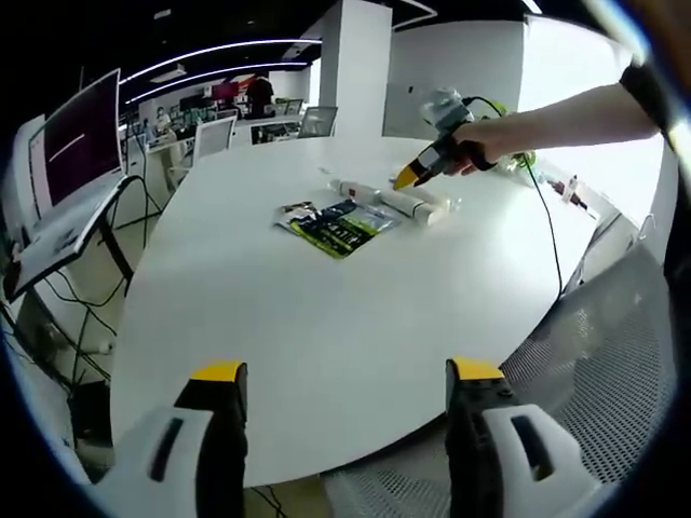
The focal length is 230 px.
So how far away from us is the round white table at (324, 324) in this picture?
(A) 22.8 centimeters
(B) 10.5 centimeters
(A) 22.8 centimeters
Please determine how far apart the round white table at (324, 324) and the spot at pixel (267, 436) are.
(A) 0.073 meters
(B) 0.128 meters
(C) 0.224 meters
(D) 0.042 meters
(B) 0.128 meters
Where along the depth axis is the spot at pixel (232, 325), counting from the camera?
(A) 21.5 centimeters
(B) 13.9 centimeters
(A) 21.5 centimeters
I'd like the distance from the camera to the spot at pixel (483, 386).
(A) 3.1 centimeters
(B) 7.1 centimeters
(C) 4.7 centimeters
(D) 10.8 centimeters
(B) 7.1 centimeters
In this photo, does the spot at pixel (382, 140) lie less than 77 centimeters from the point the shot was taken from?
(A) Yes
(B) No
(B) No
